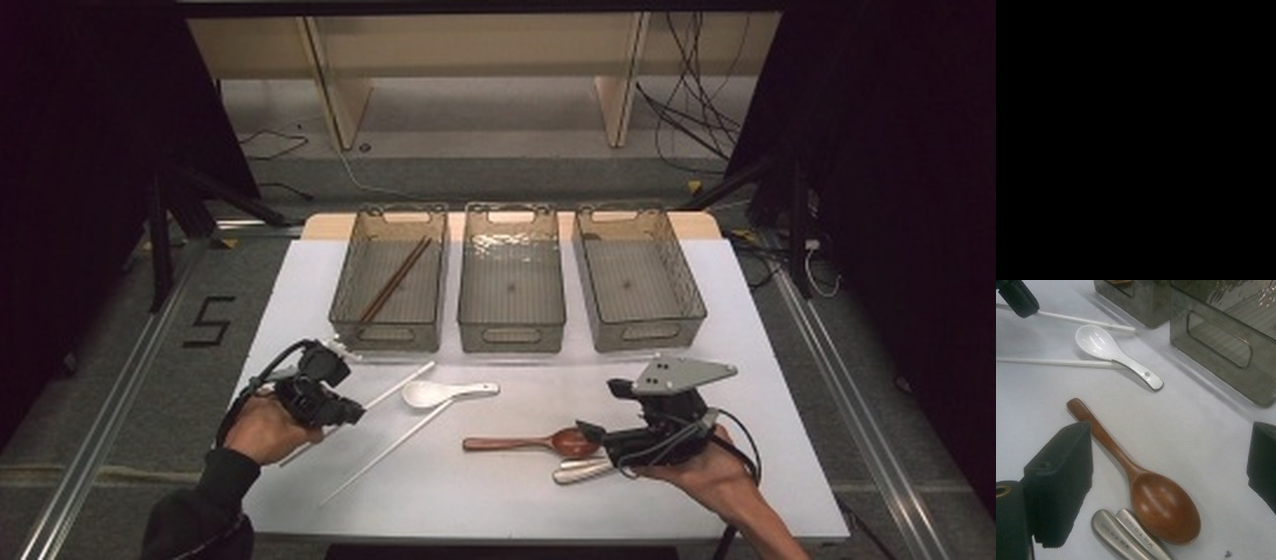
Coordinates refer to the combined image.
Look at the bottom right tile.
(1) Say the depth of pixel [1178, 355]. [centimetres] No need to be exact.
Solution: I'd say 31 cm.
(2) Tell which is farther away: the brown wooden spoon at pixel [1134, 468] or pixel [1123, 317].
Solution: That's pixel [1123, 317].
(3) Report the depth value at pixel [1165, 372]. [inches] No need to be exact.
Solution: I'd estimate 12 in.
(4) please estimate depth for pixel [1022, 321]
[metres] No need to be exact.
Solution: Estimated at 0.38 m.
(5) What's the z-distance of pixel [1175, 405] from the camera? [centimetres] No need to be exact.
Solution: It's about 27 cm away.
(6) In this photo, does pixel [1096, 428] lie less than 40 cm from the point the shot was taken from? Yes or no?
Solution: Yes
